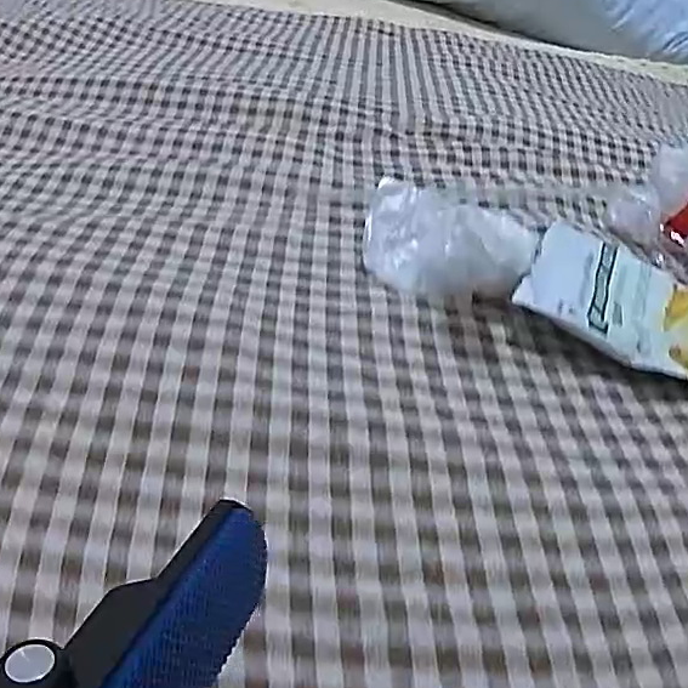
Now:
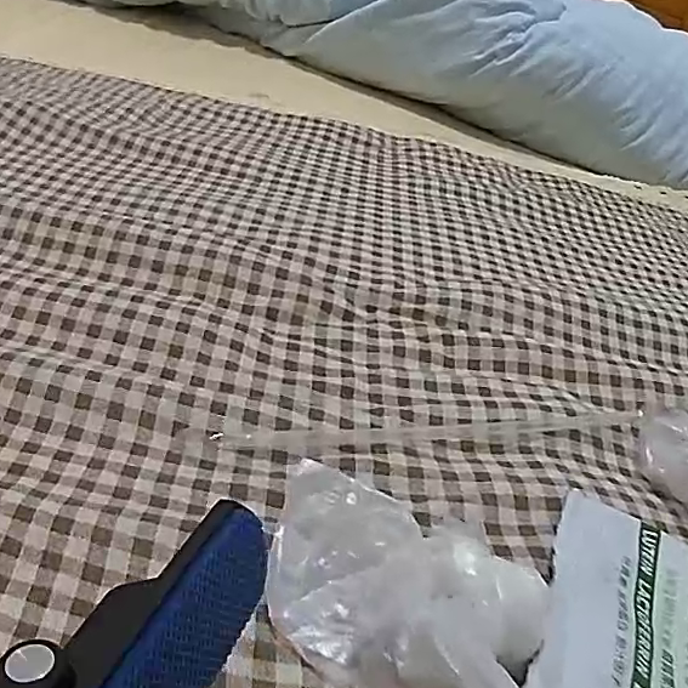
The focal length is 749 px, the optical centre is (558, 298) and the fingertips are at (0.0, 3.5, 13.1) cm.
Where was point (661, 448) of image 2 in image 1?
[620, 204]
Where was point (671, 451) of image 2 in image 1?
[627, 205]
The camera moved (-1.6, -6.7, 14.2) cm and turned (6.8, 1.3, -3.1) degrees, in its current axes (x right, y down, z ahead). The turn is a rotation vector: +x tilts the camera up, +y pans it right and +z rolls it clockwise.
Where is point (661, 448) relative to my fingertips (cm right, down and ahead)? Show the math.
In image 1: (620, 204)
Lens distortion: small
Corrected for the turn = (620, 204) rotated by (-6.8, -1.3, 3.1) degrees = (605, 296)
Shift in y = 296 - 448 = -152 px
Pixels from centre = 296 - 298 = -2 px
Depth = (focal length * move down - pixels from centre * move ahead) / shift = (749 * (-6.7) - (-2) * 14.2) / (-152) = (-5018.3 - (-28.4)) / (-152) = -4989.9 / (-152) = 32.8 cm
Right of the camera ≈ 4.6 cm
Down from the camera ≈ 6.7 cm
Offset = (right, down, depth) - fingertips = (4.6, 6.7, 32.8) - (0.0, 3.5, 13.1) = (4.6, 3.2, 19.7) cm
Between the fingers? no
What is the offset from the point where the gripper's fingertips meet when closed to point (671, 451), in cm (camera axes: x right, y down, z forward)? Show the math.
In image 1: (627, 205)
Lens distortion: small
Corrected for the turn = (627, 205) rotated by (-6.8, -1.3, 3.1) degrees = (612, 298)
Shift in y = 298 - 451 = -153 px
Pixels from centre = 298 - 298 = 0 px
Depth = (focal length * move down - pixels from centre * move ahead) / shift = (749 * (-6.7) - 0 * 14.2) / (-153) = (-5018.3 - 0) / (-153) = -5018.3 / (-153) = 32.8 cm
Right of the camera ≈ 5.1 cm
Down from the camera ≈ 6.9 cm
Offset = (right, down, depth) - fingertips = (5.1, 6.9, 32.8) - (0.0, 3.5, 13.1) = (5.1, 3.4, 19.7) cm
Between the fingers? no
